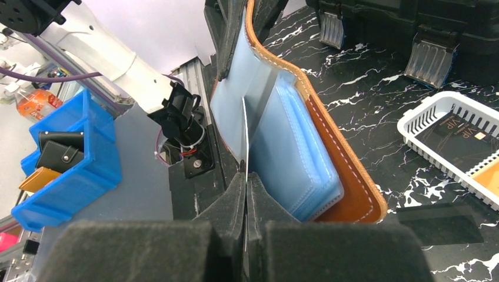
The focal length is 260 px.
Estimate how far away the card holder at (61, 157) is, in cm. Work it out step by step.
Real size ~ 6.1 cm
Opposite edges: (56, 171), (64, 146)
Size in pixels = sqrt((64 - 56)**2 + (171 - 146)**2) = 26 px
Depth = focal length * real size / size in pixels = 260 * 6.1 / 26 = 61.0 cm
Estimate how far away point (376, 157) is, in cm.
41.8
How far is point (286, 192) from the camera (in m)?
0.13
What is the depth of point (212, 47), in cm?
77.1
